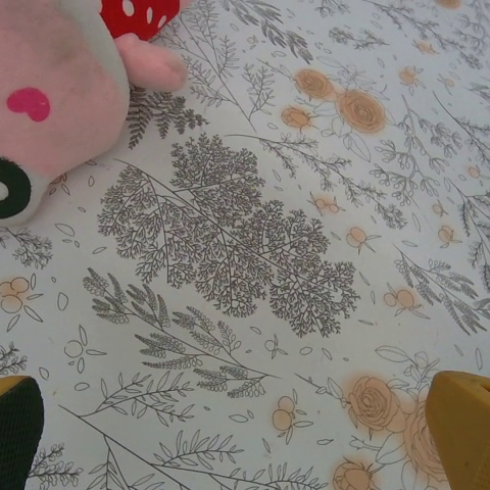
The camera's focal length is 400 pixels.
the pink toy fingertip range ... 14.5 centimetres
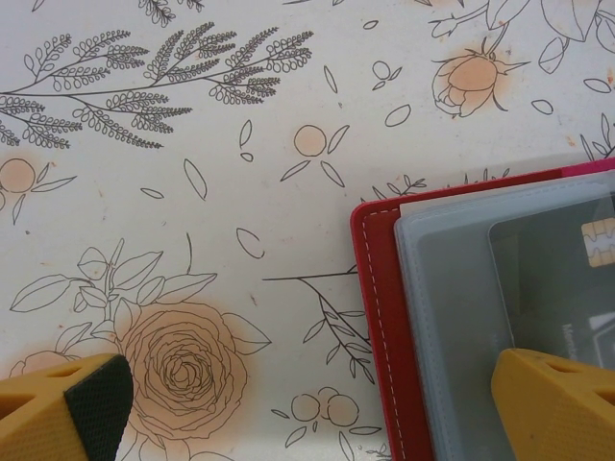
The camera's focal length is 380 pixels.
the dark red card holder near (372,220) fingertip range ... 4.2 centimetres
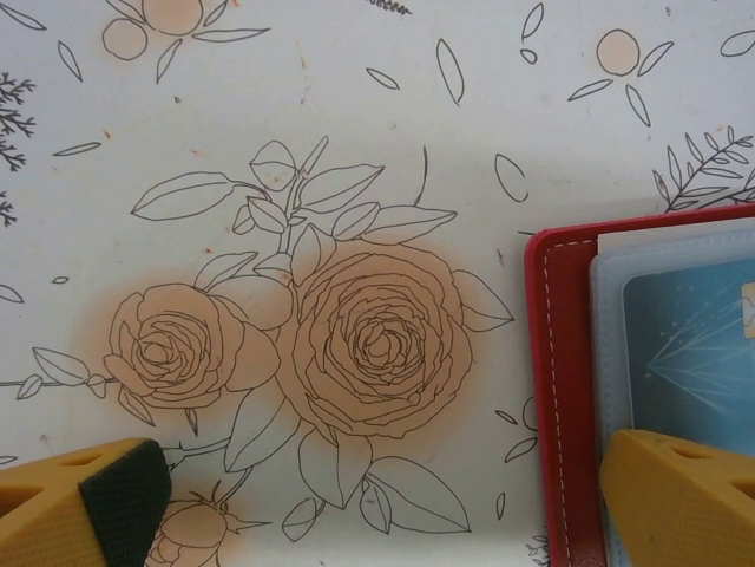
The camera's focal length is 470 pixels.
the card near (688,315) fingertip range ... 6.6 centimetres
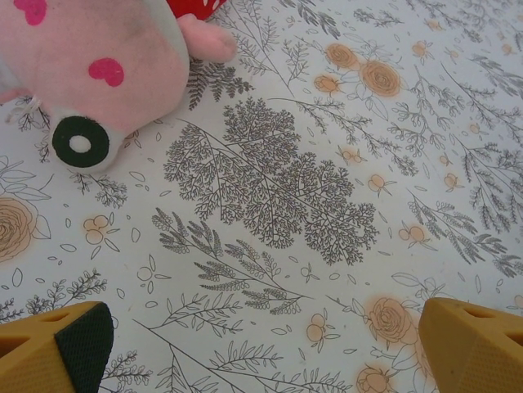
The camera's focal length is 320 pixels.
the pink toy near (102,63) fingertip range ... 14.0 centimetres
